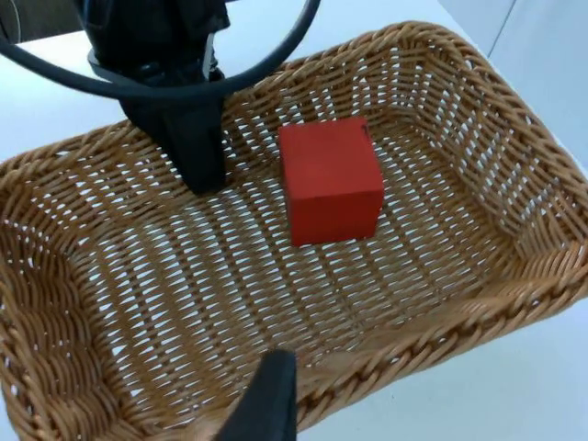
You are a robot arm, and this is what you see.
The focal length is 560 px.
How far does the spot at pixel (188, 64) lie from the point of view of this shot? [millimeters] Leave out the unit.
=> 287
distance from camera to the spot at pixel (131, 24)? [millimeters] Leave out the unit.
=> 259
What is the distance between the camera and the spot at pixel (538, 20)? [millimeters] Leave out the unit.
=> 664
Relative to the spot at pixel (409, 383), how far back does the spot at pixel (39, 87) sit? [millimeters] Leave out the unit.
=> 139
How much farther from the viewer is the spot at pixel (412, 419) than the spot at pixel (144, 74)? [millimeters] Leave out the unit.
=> 209
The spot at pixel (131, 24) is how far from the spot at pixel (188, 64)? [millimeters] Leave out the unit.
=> 36
